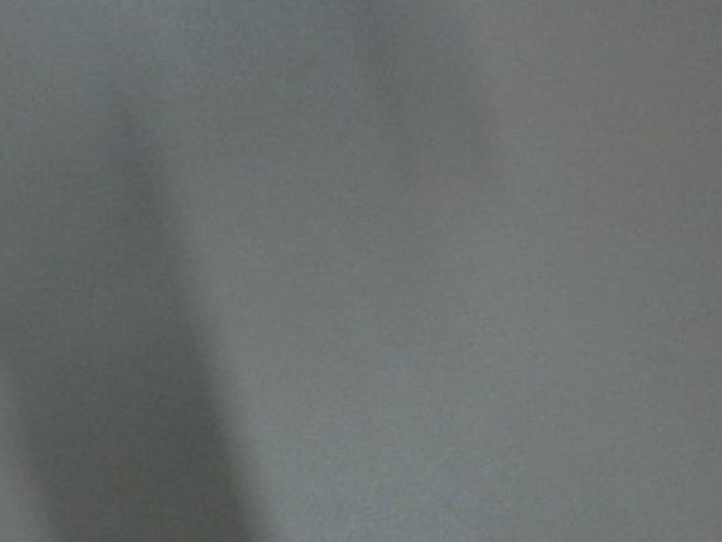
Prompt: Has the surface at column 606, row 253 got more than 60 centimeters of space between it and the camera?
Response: No.

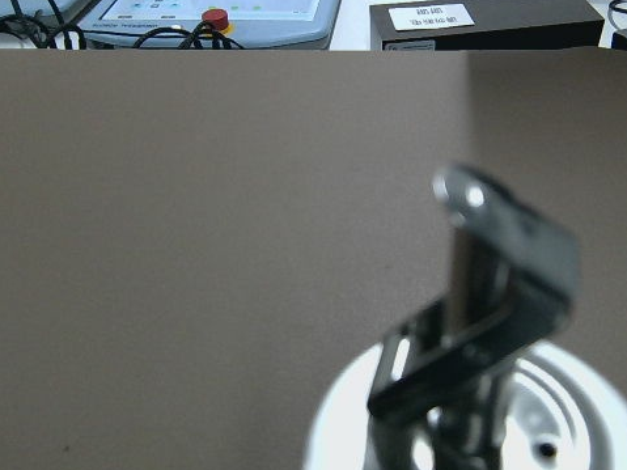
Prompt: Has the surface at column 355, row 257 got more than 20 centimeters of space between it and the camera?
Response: Yes.

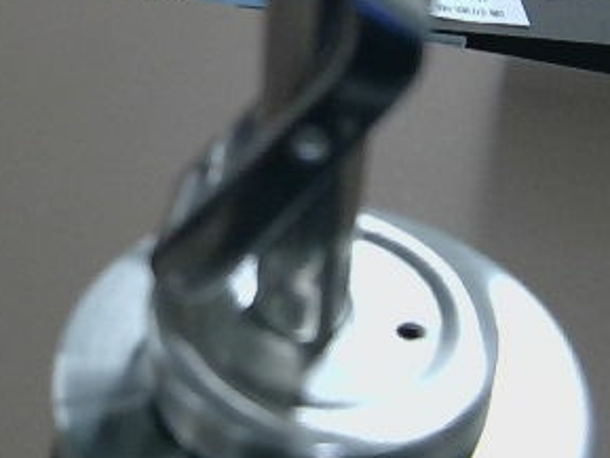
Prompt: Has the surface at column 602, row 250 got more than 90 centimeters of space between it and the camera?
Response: No.

